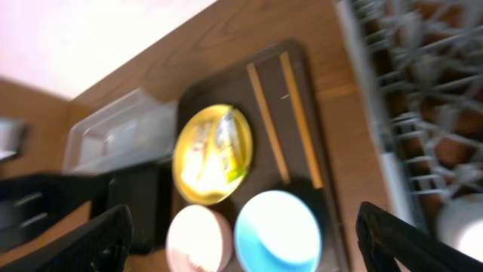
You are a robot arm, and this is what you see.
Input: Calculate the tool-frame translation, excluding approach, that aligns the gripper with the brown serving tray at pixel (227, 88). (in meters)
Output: left by 0.026 meters / down by 0.048 meters
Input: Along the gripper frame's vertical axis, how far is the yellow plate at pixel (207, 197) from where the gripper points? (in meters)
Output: down by 0.218 meters
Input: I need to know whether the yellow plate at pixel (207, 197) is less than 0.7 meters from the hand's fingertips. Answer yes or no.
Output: yes
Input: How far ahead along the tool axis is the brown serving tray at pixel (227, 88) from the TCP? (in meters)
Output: 0.414 meters
